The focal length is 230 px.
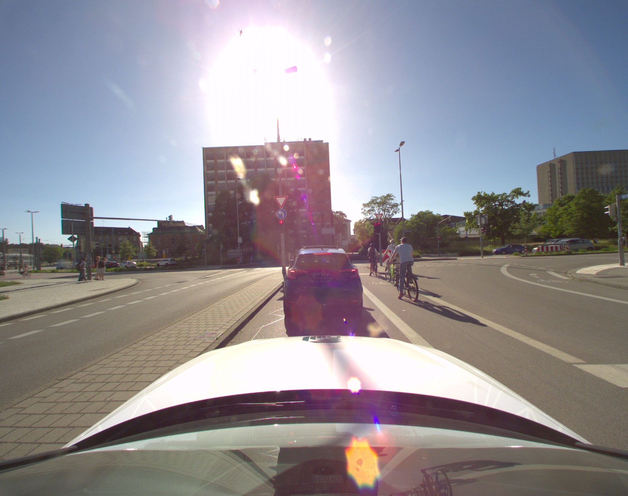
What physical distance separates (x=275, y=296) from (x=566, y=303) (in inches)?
311

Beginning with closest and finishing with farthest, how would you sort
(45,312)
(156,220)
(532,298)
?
(532,298), (45,312), (156,220)

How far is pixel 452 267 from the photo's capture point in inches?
598

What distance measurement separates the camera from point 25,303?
29.3 ft

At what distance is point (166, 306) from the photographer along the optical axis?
6848mm

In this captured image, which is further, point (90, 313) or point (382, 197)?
point (382, 197)

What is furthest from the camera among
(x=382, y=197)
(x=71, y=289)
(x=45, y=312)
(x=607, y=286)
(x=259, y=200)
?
(x=382, y=197)

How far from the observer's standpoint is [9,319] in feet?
21.1

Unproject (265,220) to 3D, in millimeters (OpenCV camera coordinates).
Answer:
(-11325, -5423, 50429)

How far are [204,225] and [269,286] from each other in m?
79.7

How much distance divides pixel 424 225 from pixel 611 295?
3726cm

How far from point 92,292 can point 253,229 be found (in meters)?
39.3

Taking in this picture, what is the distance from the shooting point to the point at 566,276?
406 inches

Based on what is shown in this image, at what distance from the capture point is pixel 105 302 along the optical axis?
27.1 ft

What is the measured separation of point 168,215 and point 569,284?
106 ft

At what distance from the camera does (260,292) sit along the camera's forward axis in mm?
7700

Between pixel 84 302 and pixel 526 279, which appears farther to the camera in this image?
pixel 526 279

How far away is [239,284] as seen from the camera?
34.8ft

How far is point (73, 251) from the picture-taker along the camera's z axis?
139ft

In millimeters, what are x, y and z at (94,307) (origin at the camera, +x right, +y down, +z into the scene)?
(-7097, 1906, 7435)

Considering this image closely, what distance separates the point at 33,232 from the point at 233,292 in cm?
8332

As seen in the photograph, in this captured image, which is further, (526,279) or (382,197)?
(382,197)

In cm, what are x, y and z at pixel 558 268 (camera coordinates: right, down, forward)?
(1251, 115, 1224)
